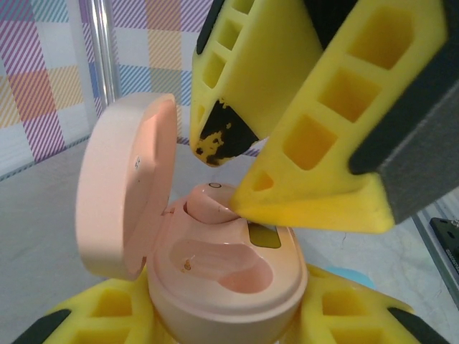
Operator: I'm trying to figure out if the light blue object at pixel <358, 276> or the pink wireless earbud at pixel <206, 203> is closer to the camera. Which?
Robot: the pink wireless earbud
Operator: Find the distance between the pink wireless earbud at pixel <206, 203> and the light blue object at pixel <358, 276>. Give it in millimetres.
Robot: 304 millimetres
